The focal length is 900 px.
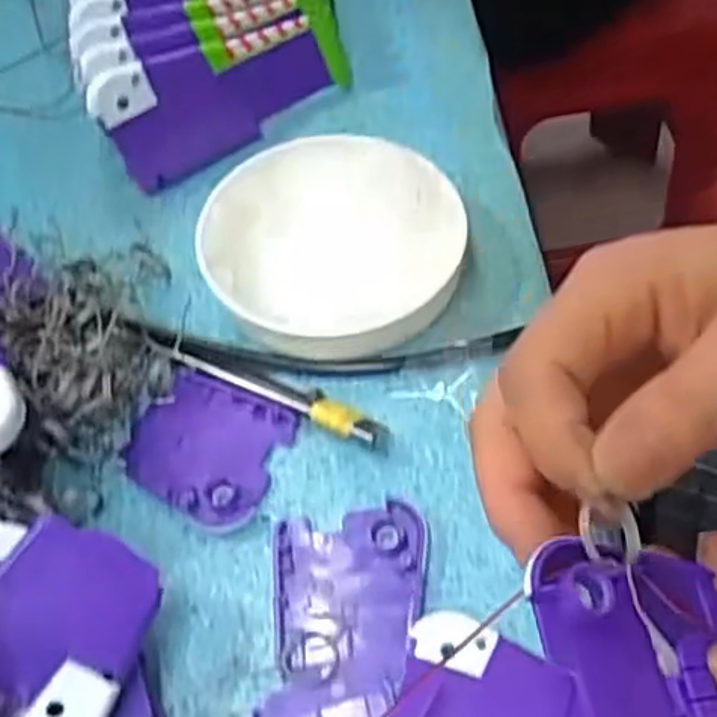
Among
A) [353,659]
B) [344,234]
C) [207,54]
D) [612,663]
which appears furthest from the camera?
[207,54]

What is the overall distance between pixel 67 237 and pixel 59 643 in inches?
7.95

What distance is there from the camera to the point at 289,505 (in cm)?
33.4

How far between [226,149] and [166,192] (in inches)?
1.38

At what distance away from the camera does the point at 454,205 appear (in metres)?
0.380

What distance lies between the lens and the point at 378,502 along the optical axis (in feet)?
1.080

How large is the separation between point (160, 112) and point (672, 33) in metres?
0.620

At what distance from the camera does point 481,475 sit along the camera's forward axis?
23.2 cm

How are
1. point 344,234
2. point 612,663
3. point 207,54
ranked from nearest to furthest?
point 612,663 < point 344,234 < point 207,54

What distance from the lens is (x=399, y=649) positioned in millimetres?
302

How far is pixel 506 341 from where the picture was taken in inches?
14.08

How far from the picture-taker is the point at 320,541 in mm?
323

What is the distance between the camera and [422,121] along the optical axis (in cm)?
43.5

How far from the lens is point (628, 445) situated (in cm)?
20.6

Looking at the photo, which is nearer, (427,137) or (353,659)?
(353,659)

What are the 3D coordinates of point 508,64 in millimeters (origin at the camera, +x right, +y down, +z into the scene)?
(146, -280, 857)

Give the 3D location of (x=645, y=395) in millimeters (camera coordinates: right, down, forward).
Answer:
(71, 9, 214)

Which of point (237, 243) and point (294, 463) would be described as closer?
point (294, 463)

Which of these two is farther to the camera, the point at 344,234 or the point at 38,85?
the point at 38,85

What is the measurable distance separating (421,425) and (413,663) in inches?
3.65

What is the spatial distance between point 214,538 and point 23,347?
101mm

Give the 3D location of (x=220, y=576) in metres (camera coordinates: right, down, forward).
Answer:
(-0.048, 0.078, 0.326)

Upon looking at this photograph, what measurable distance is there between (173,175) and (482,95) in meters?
0.152
